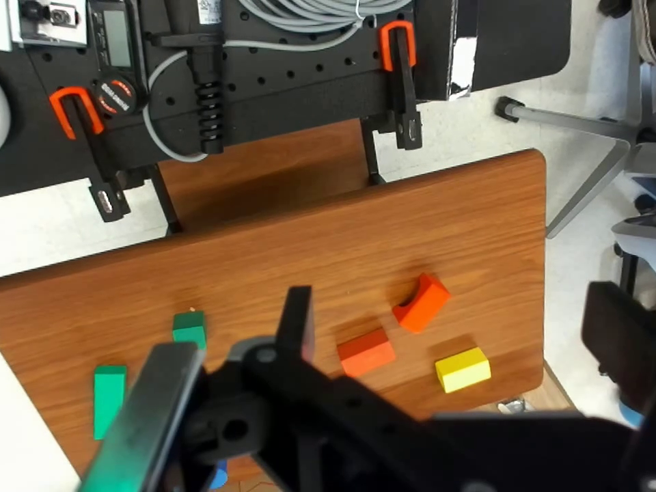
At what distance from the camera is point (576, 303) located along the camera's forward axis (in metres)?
1.643

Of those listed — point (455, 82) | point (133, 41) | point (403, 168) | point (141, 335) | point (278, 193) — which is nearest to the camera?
point (133, 41)

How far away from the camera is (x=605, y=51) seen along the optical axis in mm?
1270

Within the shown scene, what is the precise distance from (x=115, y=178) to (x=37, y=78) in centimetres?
9.6

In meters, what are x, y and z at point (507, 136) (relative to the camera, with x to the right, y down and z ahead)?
(0.492, -0.301, 1.341)

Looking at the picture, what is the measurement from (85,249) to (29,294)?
825 millimetres

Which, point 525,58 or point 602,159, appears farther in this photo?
point 602,159

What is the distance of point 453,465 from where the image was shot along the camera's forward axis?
73 mm

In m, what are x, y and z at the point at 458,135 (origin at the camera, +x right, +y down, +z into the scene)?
(0.348, -0.295, 1.315)

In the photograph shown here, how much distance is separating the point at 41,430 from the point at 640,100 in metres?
1.834

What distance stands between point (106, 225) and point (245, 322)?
0.843 m

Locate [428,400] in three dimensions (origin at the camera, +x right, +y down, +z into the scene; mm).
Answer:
(133, 204, 653)

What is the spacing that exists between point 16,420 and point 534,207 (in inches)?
59.56

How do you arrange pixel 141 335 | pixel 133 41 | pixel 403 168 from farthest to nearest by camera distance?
pixel 403 168, pixel 141 335, pixel 133 41

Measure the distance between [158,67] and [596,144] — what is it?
1329 mm

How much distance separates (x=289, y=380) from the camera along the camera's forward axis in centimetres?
10.5

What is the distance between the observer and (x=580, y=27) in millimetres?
1241

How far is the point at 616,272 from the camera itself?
1607 mm

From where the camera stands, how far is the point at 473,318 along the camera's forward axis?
0.603 m

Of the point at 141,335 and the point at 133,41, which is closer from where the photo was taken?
the point at 133,41

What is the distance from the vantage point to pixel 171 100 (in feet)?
1.471

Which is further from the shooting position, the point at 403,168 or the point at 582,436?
the point at 403,168

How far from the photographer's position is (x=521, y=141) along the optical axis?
1357 mm
